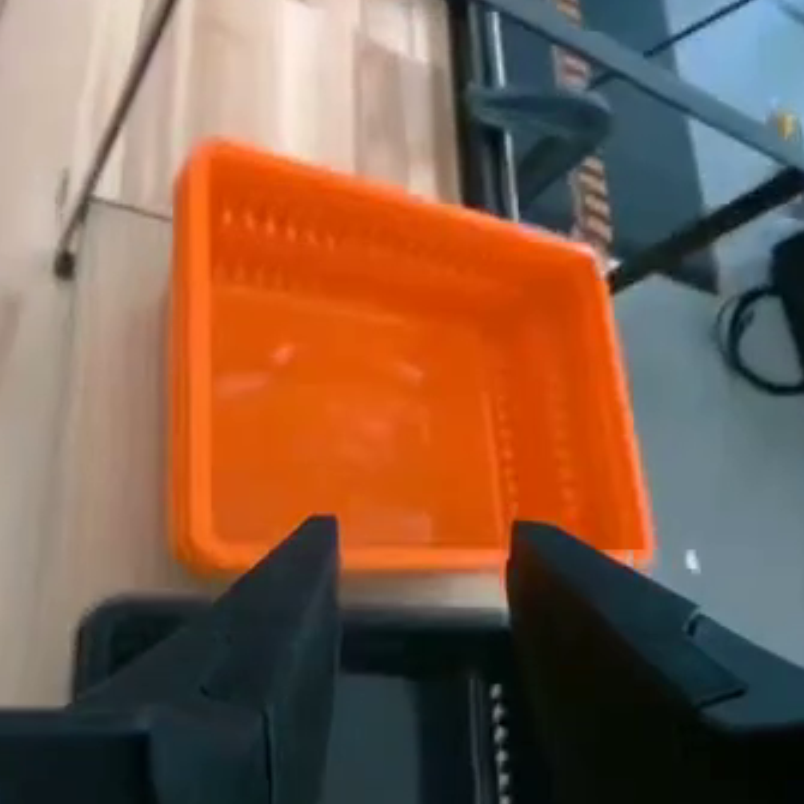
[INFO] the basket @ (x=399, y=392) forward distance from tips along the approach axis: 7 in
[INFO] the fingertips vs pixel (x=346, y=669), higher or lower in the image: higher
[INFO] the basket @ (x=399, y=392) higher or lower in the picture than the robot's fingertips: higher
